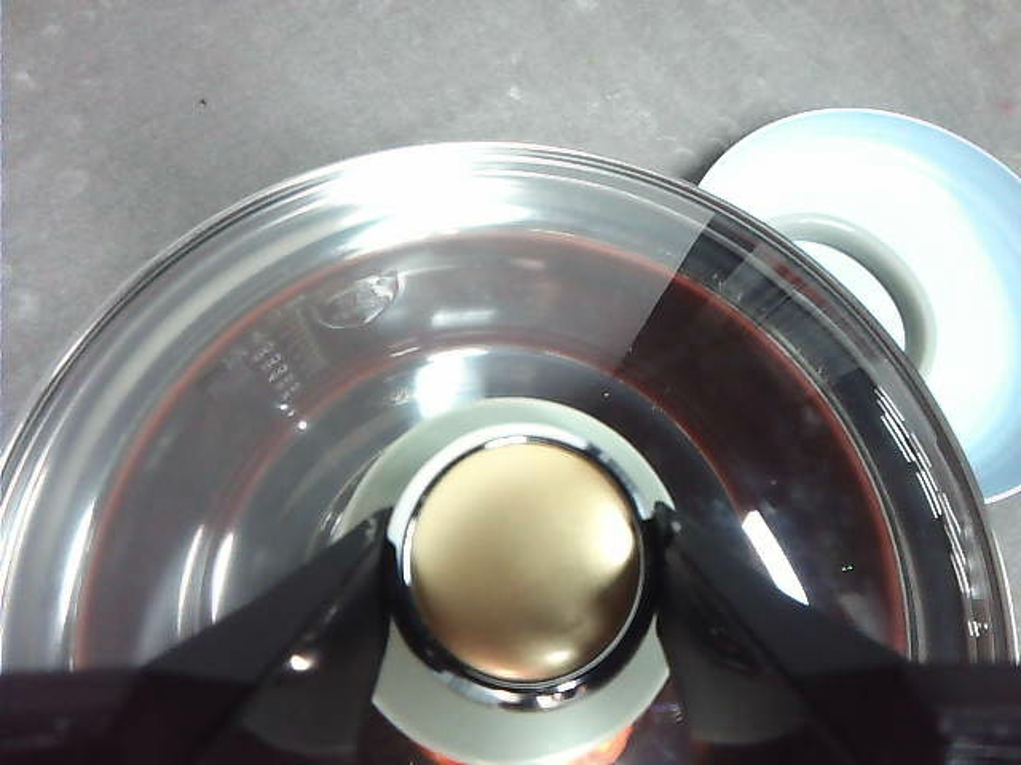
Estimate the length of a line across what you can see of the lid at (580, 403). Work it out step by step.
Actual span ~ 22.9 cm
Edges: (34, 409), (931, 400)
Apparent span = sqrt((931 - 34)**2 + (409 - 400)**2) = 897 px
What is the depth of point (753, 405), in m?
0.217
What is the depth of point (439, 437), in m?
0.142
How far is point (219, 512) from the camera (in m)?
0.210
